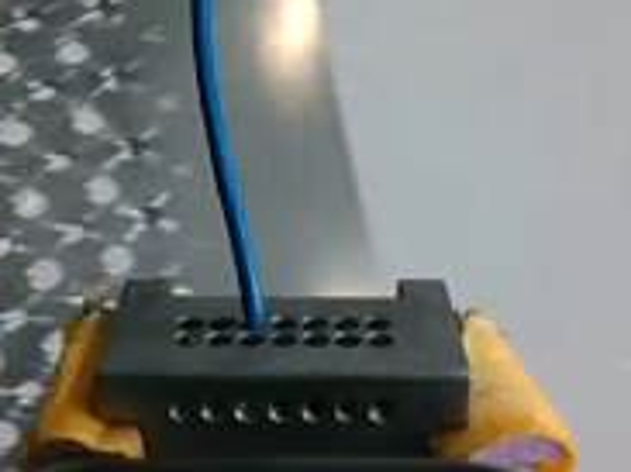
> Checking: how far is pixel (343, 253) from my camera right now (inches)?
Its depth is about 11.8 inches.
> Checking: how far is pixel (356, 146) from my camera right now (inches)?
Its depth is about 12.0 inches.
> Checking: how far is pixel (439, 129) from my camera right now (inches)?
Its depth is about 12.3 inches.
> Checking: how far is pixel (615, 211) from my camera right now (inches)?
Its depth is about 12.7 inches.
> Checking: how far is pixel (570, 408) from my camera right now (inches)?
Its depth is about 12.4 inches.
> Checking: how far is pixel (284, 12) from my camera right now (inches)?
Its depth is about 11.9 inches.
